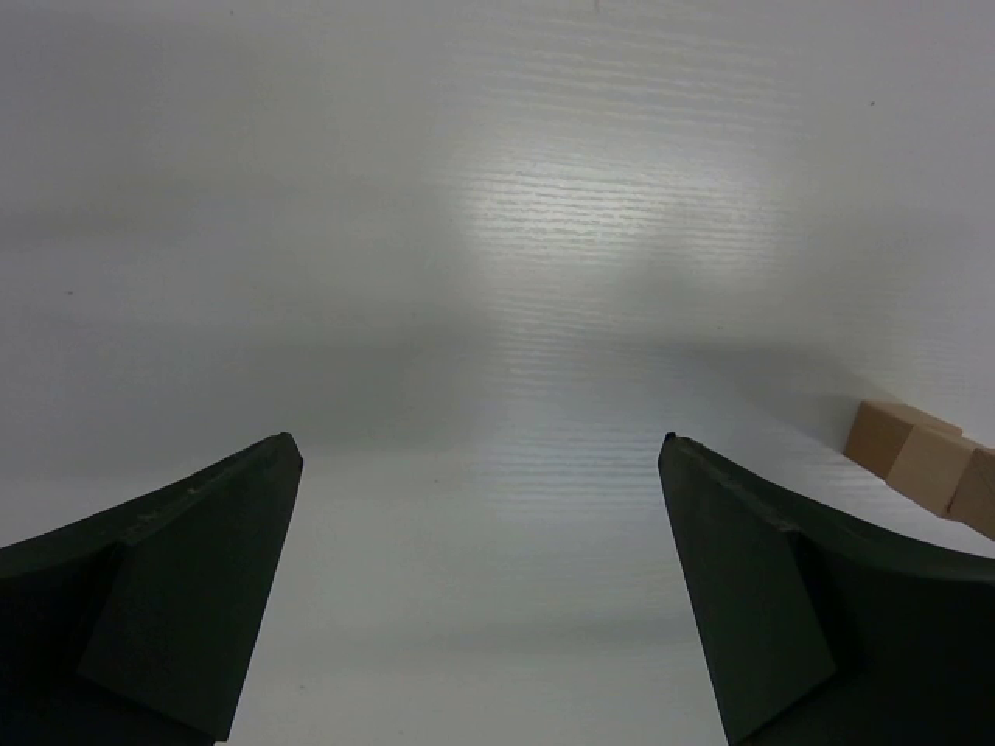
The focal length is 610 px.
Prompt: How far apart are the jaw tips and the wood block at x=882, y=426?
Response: My estimate: 221 millimeters.

